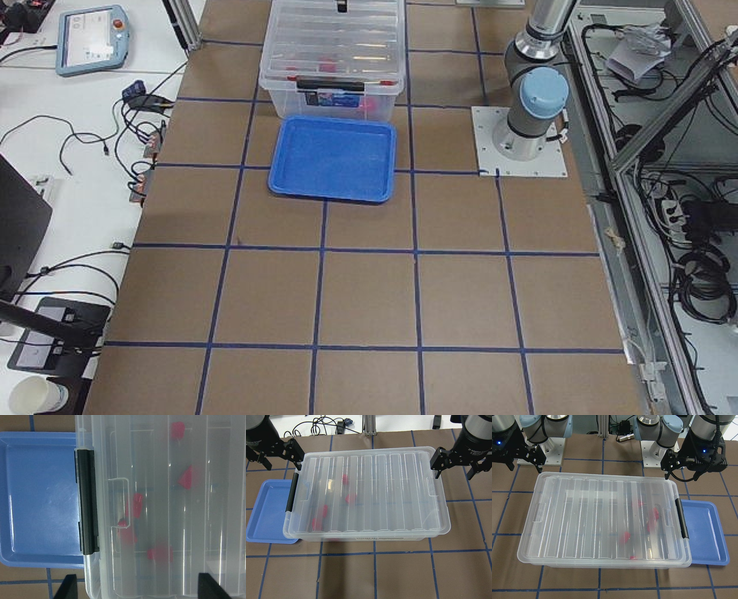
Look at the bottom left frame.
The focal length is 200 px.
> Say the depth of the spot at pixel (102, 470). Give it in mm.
The camera is 320 millimetres from the spot at pixel (102, 470).
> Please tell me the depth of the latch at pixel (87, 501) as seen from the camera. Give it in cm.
32.3 centimetres or so.
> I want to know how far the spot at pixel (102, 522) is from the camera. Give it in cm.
The spot at pixel (102, 522) sits about 33.3 centimetres away.
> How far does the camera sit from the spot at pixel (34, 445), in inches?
I'd estimate 19.0 inches.
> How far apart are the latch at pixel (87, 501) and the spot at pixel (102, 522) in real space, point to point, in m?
It's about 0.043 metres.
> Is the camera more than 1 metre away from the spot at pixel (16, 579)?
No.
